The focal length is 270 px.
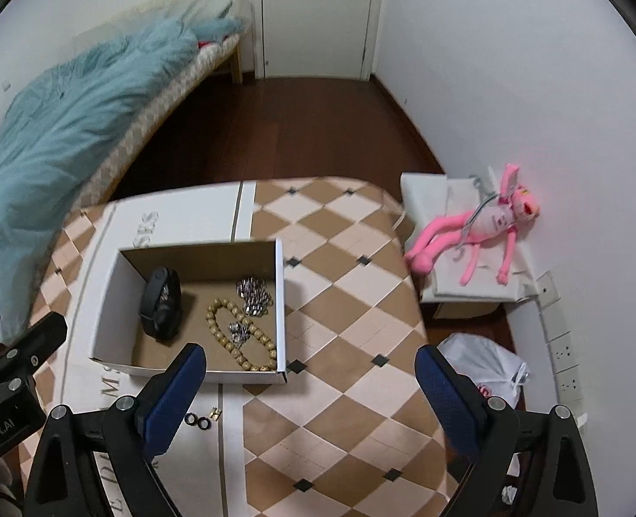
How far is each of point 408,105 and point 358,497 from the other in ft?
5.506

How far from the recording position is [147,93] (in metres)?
0.549

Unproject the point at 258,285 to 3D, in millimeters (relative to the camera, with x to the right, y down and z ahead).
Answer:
(-64, 29, 285)

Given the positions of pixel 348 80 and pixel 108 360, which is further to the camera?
pixel 348 80

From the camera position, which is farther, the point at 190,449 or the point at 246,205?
the point at 246,205

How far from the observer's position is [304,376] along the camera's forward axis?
24.0 cm

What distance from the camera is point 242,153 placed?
1.161 metres

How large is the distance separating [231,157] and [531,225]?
1207mm

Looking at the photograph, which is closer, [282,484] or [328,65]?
[282,484]

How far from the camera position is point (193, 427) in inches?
7.87

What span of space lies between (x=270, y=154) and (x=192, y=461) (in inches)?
47.02

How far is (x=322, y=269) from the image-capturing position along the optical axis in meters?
0.309

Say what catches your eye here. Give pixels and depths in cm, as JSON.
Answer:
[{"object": "checkered tan-and-cream worktop", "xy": [355, 324], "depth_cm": 27.3}]

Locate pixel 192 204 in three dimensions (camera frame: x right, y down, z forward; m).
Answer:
(-0.182, -0.081, 0.358)

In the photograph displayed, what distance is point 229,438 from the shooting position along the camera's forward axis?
0.198 m

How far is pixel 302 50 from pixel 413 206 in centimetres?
176.1

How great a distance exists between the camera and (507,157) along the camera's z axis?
63.4 cm

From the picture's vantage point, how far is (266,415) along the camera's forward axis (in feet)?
0.708
